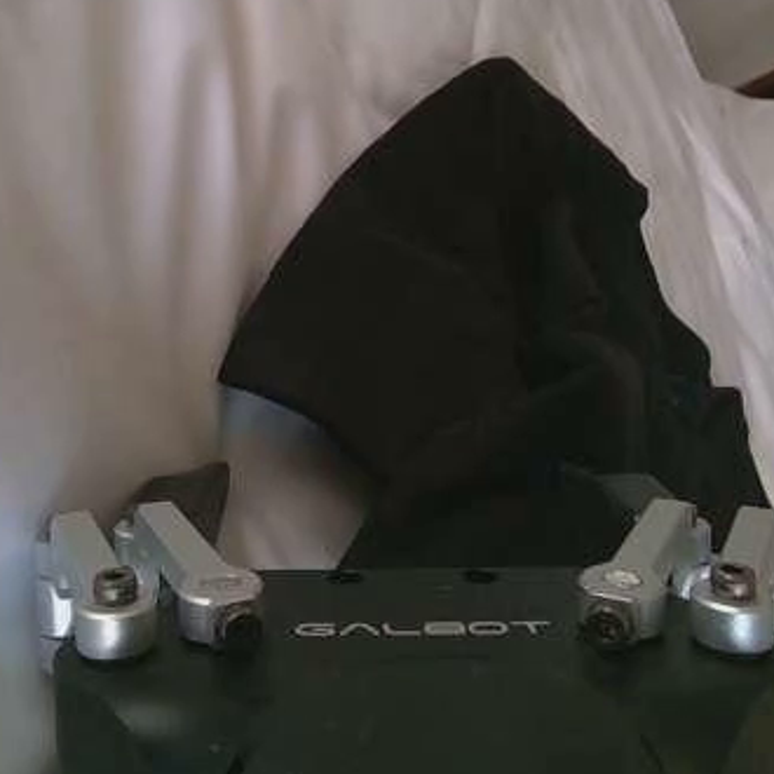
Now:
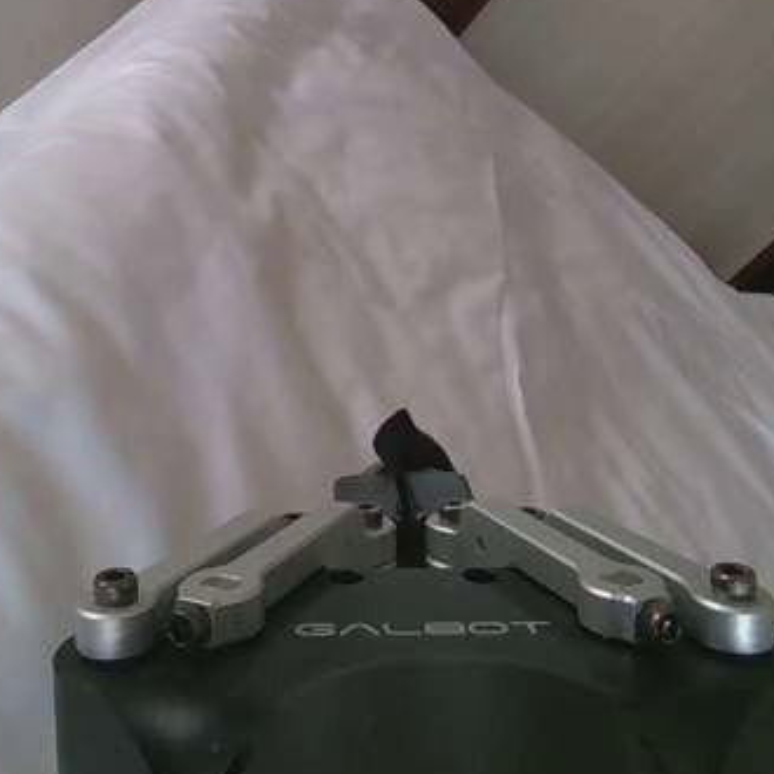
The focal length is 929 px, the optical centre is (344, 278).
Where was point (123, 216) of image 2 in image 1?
out of view
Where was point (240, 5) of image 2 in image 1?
out of view
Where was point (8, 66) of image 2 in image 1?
out of view
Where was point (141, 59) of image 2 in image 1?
out of view
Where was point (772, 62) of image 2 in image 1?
out of view
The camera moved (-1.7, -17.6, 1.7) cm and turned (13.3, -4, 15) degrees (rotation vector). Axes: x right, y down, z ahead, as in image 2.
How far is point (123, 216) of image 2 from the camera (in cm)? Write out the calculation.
In image 1: out of view, so can't triangulate
Depth by eye ≈ 44.4 cm
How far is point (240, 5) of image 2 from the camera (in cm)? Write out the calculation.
In image 1: out of view, so can't triangulate
Depth by eye ≈ 86.8 cm
